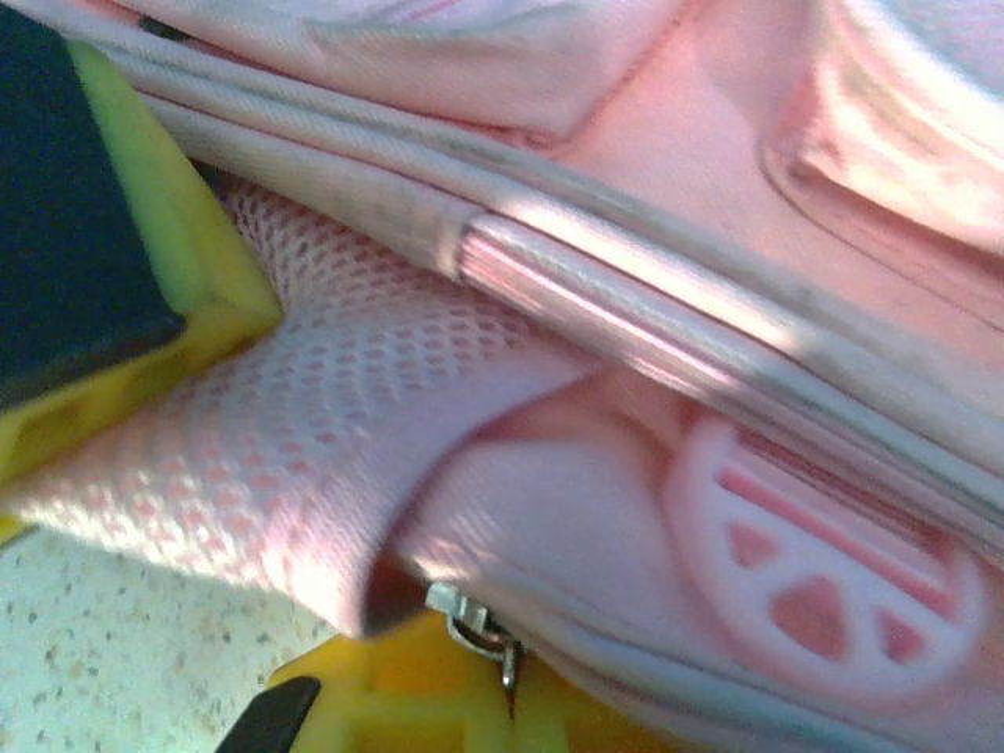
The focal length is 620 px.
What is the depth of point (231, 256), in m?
0.072
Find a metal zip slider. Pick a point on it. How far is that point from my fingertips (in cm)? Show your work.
Where the fingertips would meet: pixel (513, 610), depth ~ 9.3 cm
Metal zip slider: pixel (472, 626), depth ~ 7.2 cm
Ahead = object depth - fingertip depth = 7.2 - 9.3 = -2.1 cm
Right of the fingertips ~ -0.5 cm
Down from the fingertips ~ -0.6 cm
Distance = sqrt(ahead**2 + right**2 + down**2) = sqrt((-2.1)**2 + (-0.5)**2 + (-0.6)**2) = 2.2 cm
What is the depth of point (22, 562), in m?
0.155
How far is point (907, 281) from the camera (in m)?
0.112
